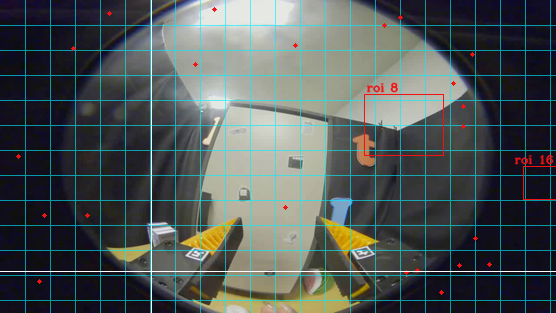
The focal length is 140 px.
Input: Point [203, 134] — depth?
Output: about 106.2 cm
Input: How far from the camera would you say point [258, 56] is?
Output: about 129.4 cm
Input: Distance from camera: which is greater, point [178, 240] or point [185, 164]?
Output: point [185, 164]
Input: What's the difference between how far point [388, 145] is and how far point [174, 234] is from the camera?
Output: about 38.6 cm
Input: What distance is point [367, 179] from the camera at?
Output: about 84.2 cm
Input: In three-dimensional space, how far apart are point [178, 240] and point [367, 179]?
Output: about 125.6 cm
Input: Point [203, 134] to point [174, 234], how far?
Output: about 91.5 cm
